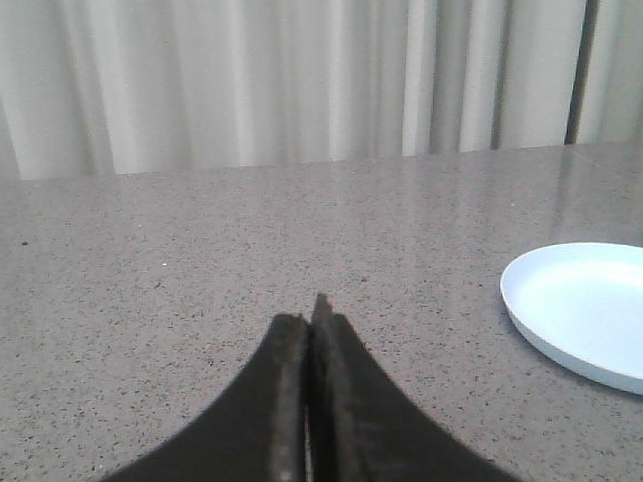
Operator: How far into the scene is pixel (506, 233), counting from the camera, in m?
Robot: 0.559 metres
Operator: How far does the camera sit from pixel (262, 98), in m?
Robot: 0.744 metres
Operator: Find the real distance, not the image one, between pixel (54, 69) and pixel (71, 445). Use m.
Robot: 0.541 metres
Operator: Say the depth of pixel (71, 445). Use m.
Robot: 0.325 metres
